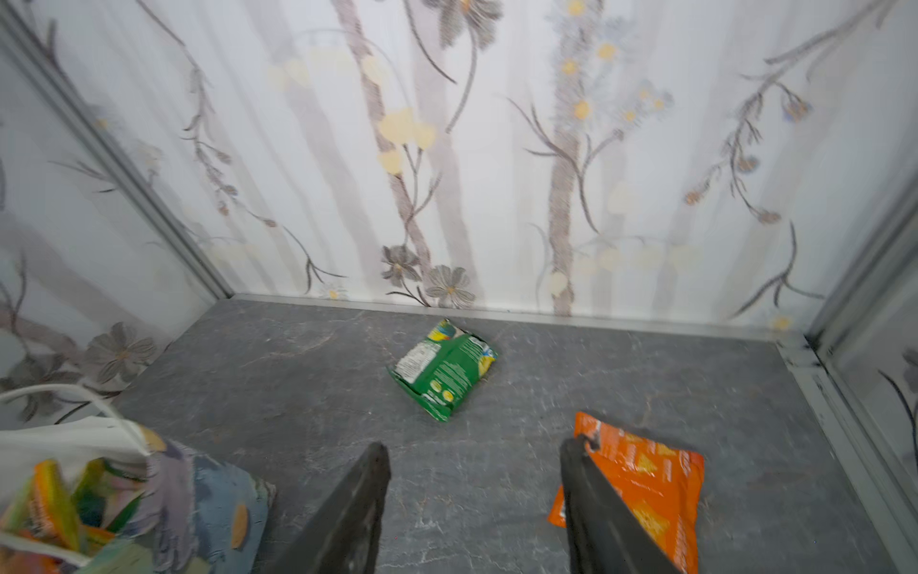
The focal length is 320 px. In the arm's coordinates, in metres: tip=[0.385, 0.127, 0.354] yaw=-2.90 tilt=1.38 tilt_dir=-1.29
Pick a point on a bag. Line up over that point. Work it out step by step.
Bag: pixel (192, 529)
Spot straight below the gripper: below the image
Gap right in the image ≈ -0.255 m
Gap up in the image ≈ 0.046 m
Image right, in the arm's axes = (cos(yaw), sin(yaw)) = (cos(-2.90), sin(-2.90)) = (-0.971, -0.239)
Image up, in the arm's axes = (-sin(yaw), cos(yaw)) = (0.239, -0.971)
Move = gap right · image right + gap up · image up = -0.255 · (-0.971, -0.239) + 0.046 · (0.239, -0.971) = (0.259, 0.016) m
New position = tip + move = (0.385, 0.127) + (0.259, 0.016) = (0.644, 0.143) m
Distance to move = √(0.259² + 0.016²) = 0.259 m
Already lined up (within 0.02 m)? 0.259 ≥ 0.02, so no
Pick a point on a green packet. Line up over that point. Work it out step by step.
Green packet: pixel (447, 361)
Spot straight below the gripper: below the image
Gap right in the image ≈ -0.085 m
Gap up in the image ≈ 0.273 m
Image right, in the arm's axes = (cos(yaw), sin(yaw)) = (cos(-2.90), sin(-2.90)) = (-0.971, -0.239)
Image up, in the arm's axes = (-sin(yaw), cos(yaw)) = (0.239, -0.971)
Move = gap right · image right + gap up · image up = -0.085 · (-0.971, -0.239) + 0.273 · (0.239, -0.971) = (0.148, -0.245) m
New position = tip + move = (0.385, 0.127) + (0.148, -0.245) = (0.533, -0.118) m
Distance to move = √(0.148² + (-0.245)²) = 0.286 m
Already lined up (within 0.02 m)? 0.286 ≥ 0.02, so no
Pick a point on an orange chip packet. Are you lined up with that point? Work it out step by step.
Orange chip packet: pixel (655, 475)
Spot straight below the gripper: below the image
Gap right in the image ≈ 0.150 m
Gap up in the image ≈ 0.108 m
Image right, in the arm's axes = (cos(yaw), sin(yaw)) = (cos(-2.90), sin(-2.90)) = (-0.971, -0.239)
Image up, in the arm's axes = (-sin(yaw), cos(yaw)) = (0.239, -0.971)
Move = gap right · image right + gap up · image up = 0.150 · (-0.971, -0.239) + 0.108 · (0.239, -0.971) = (-0.120, -0.141) m
New position = tip + move = (0.385, 0.127) + (-0.120, -0.141) = (0.265, -0.014) m
Distance to move = √((-0.120)² + (-0.141)²) = 0.185 m
Lined up (within 0.02 m)? 0.185 ≥ 0.02, so no
